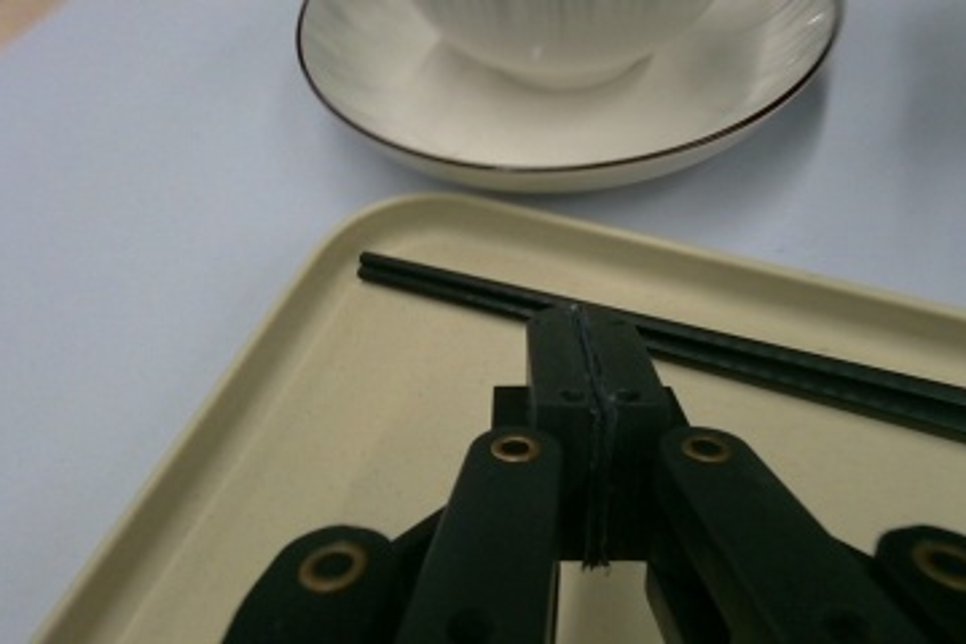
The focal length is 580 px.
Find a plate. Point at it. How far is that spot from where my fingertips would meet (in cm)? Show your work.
Where the fingertips would meet: pixel (565, 361), depth ≈ 11.4 cm
Plate: pixel (492, 132), depth ≈ 18.8 cm
Ahead = object depth − fingertip depth = 18.8 − 11.4 = 7.4 cm
Right of the fingertips ≈ -1.7 cm
Down from the fingertips ≈ -6.9 cm
Straight-line distance = √(ahead² + right² + down²) = √(7.4² + (-1.7)² + (-6.9)²) = 10.3 cm
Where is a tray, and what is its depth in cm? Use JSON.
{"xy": [342, 417], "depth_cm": 14.7}
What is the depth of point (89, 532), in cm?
14.1
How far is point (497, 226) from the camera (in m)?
0.166
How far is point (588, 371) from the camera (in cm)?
8.2
